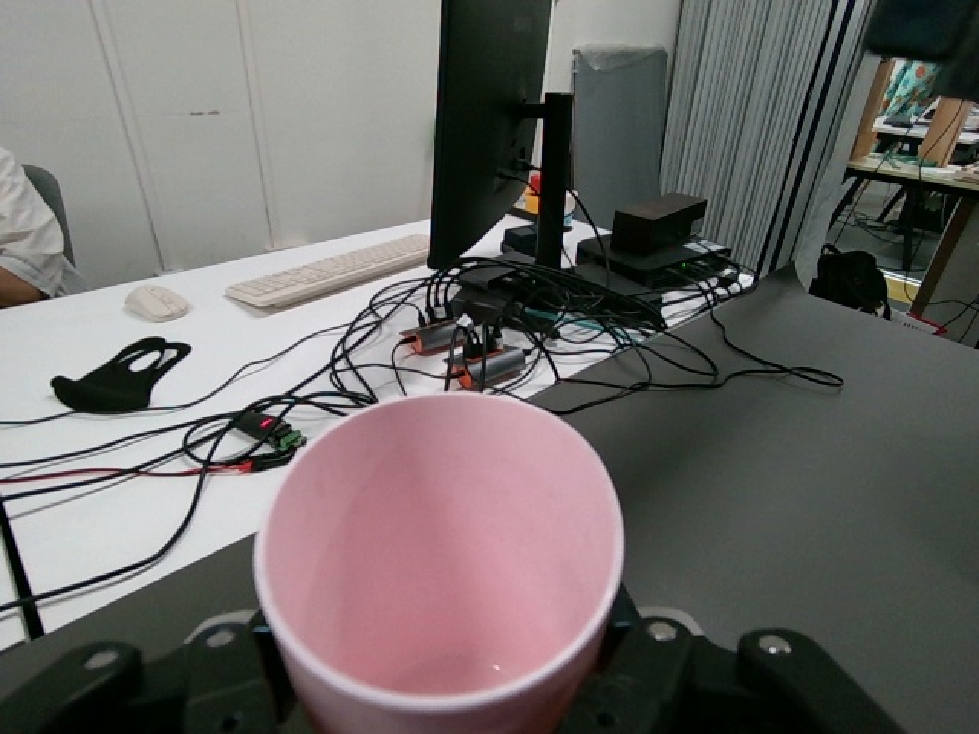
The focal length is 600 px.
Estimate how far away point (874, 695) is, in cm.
42.8
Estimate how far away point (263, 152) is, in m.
2.12
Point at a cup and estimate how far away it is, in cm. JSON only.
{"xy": [441, 560], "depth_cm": 15.7}
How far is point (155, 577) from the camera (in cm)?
49.9
